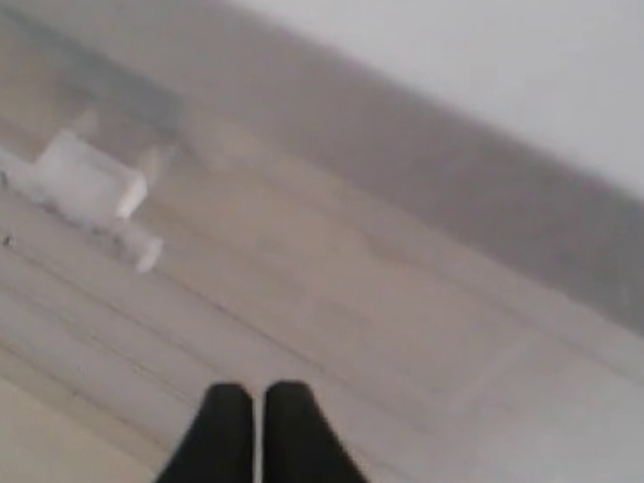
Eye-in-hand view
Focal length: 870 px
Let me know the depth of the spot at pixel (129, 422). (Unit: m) 0.287 m
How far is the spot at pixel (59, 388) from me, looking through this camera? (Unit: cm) 29.0 cm
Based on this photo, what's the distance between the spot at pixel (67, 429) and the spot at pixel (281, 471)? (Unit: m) 0.211 m
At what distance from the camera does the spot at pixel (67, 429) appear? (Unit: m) 0.285 m
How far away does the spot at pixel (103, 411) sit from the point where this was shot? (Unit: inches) 11.3 in
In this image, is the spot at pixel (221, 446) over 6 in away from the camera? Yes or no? no
